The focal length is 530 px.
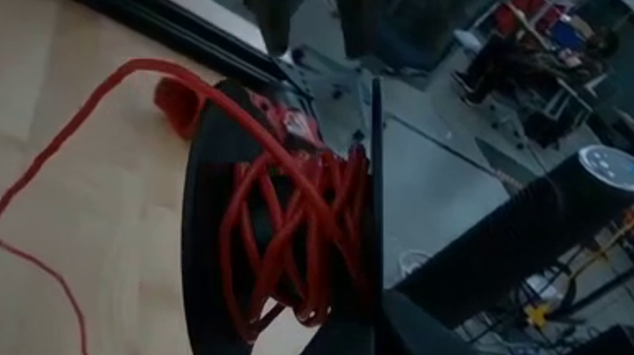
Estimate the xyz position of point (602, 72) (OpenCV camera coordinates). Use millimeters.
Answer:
(2433, -888, 4568)

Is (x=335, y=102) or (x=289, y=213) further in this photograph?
(x=335, y=102)

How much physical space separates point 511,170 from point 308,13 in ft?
6.730

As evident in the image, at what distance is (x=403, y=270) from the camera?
230.5 centimetres

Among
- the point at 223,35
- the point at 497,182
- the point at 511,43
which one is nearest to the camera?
the point at 223,35

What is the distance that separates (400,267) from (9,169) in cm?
207.8

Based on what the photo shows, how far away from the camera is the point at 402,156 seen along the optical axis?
3221 mm

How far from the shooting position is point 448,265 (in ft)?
3.304

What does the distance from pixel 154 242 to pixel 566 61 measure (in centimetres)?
490.6

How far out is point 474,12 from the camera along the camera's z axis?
2813mm

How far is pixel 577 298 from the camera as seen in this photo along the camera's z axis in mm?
2552

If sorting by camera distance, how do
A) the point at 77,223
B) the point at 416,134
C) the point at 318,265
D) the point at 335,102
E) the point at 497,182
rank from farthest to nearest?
1. the point at 497,182
2. the point at 416,134
3. the point at 335,102
4. the point at 77,223
5. the point at 318,265

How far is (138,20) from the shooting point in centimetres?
58.9

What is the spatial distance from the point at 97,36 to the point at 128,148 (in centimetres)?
15.1

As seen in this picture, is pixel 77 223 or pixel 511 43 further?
pixel 511 43

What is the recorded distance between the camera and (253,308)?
4.79 inches

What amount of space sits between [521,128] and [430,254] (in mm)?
2631

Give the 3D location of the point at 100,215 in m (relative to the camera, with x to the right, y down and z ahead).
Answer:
(-0.158, 0.028, 0.388)

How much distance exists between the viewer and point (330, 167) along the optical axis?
12.4cm

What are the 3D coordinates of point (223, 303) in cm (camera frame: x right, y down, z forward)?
(-2.2, 3.0, 12.4)

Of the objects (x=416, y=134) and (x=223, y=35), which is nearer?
(x=223, y=35)

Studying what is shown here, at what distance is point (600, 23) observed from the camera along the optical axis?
466.5 centimetres

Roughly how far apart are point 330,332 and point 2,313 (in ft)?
0.934
